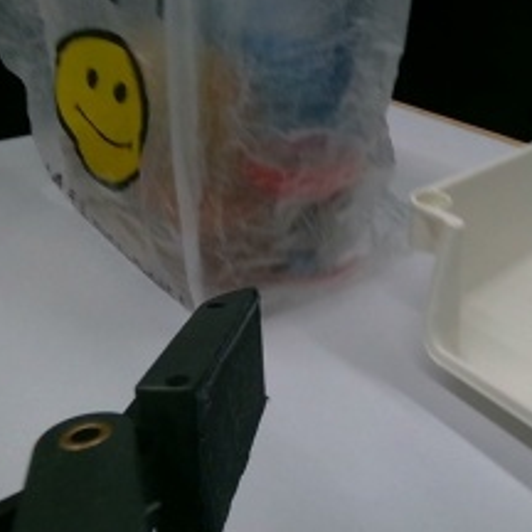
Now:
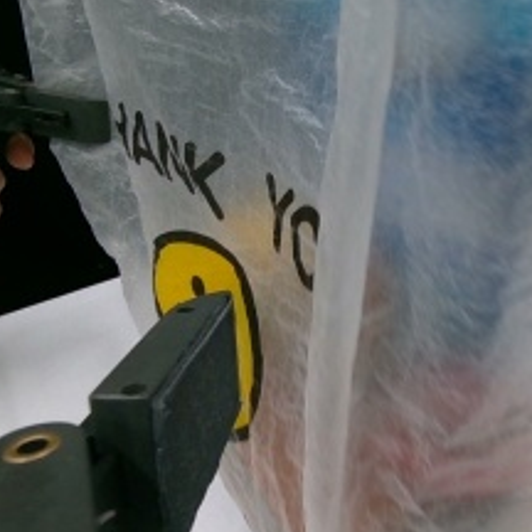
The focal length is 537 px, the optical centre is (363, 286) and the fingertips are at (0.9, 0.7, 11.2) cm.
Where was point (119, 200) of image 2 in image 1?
[27, 22]
